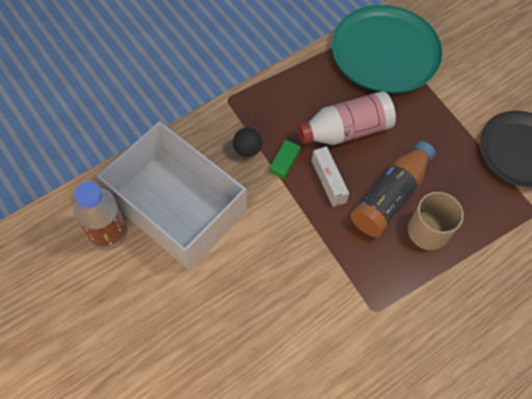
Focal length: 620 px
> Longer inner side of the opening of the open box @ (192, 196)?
151 millimetres
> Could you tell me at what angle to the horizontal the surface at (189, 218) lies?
0 degrees
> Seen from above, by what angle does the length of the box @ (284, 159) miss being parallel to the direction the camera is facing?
24 degrees
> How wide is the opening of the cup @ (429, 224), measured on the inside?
55 millimetres
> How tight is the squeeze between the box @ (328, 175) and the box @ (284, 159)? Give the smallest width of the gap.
22 millimetres
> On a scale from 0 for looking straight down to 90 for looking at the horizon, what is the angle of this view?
26 degrees
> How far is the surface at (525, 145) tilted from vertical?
90 degrees
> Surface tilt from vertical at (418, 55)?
90 degrees
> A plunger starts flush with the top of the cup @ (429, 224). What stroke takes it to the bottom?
56 millimetres
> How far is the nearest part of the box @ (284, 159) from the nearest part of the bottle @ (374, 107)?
5 millimetres
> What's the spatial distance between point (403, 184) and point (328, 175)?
101 millimetres
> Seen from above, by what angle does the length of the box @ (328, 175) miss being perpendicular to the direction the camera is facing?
69 degrees
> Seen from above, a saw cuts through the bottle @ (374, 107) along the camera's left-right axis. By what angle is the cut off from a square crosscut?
68 degrees
